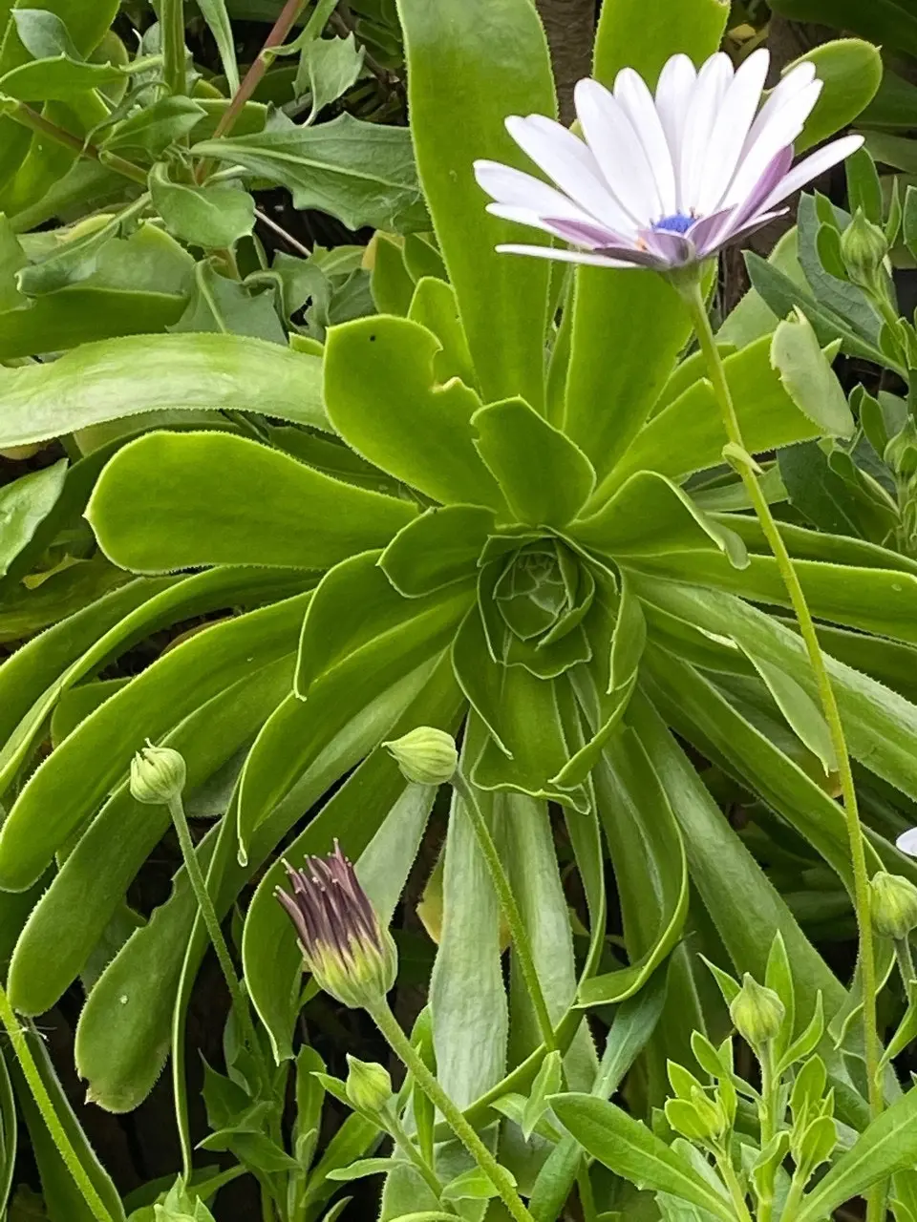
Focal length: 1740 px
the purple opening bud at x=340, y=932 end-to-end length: 23 millimeters
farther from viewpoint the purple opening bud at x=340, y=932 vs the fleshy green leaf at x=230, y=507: the fleshy green leaf
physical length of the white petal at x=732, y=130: 28 millimeters
